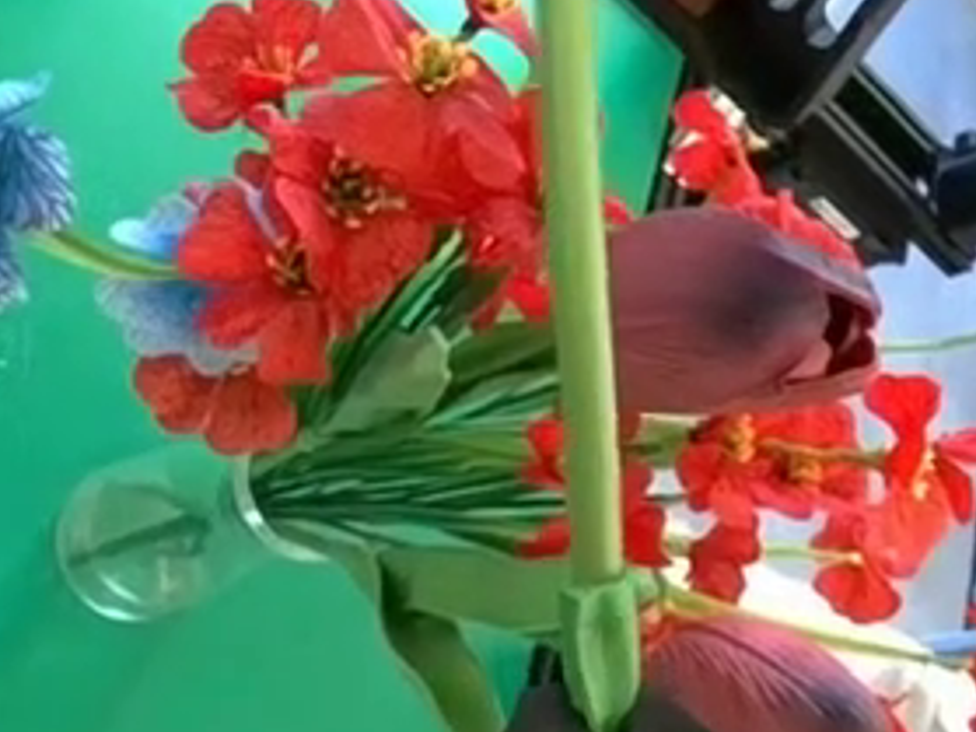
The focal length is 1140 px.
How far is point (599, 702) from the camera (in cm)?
9.6
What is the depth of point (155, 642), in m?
0.45
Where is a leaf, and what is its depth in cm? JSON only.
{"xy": [397, 390], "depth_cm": 22.9}
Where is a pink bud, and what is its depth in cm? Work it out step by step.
Position in the image: (746, 313)
Edges: (743, 218), (743, 408)
Apparent size = 408 - 218 = 190 px
Physical size ≈ 2.9 cm
Depth = focal length * physical size / apparent size = 1140 * 2.9 / 190 = 17.4 cm
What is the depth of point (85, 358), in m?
0.44
